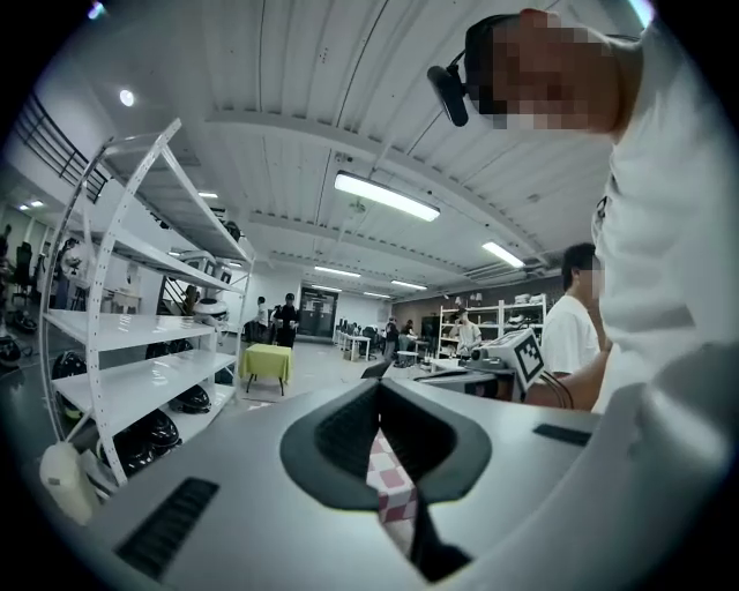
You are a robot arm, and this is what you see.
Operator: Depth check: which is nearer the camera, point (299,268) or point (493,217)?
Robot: Point (493,217)
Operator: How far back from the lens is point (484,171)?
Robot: About 1.45 m
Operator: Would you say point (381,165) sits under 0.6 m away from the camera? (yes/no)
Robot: No
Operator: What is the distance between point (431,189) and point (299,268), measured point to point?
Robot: About 4.26 m
